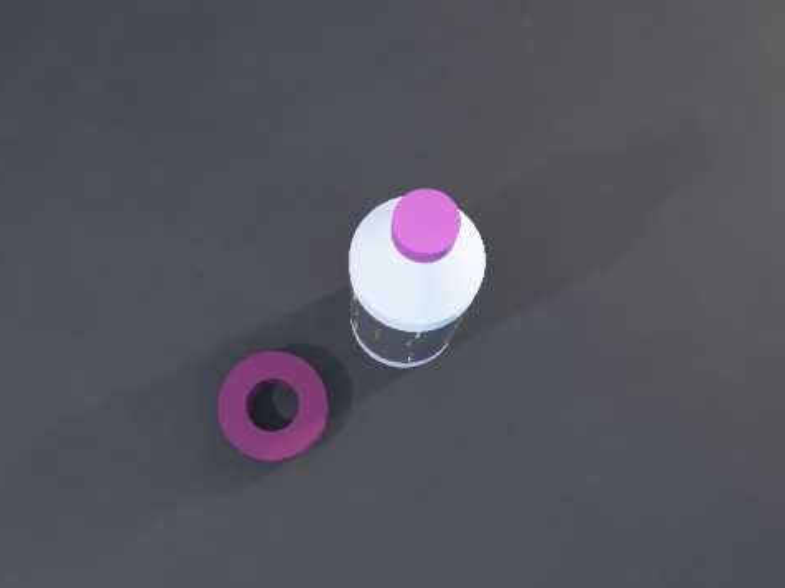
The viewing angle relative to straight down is 16°.
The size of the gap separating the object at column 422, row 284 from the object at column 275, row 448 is 3.4 cm.
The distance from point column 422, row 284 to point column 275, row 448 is 15.6 cm.
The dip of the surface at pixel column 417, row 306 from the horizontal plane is 58°.
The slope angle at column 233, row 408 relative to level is 0°.
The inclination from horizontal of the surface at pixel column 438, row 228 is 0°.
